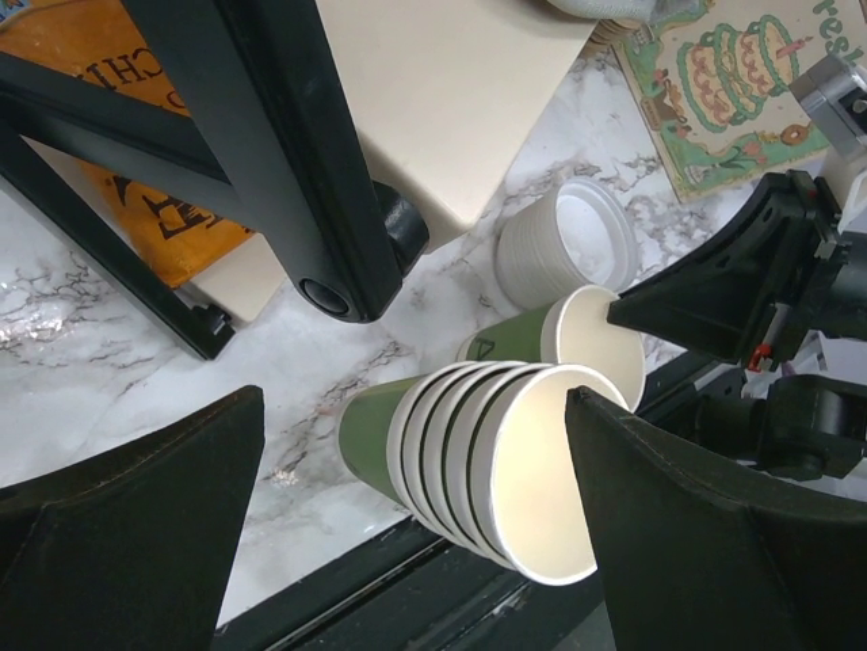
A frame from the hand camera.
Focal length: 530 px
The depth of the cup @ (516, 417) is 21.9 cm.
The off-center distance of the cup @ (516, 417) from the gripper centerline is 3.9 cm right.
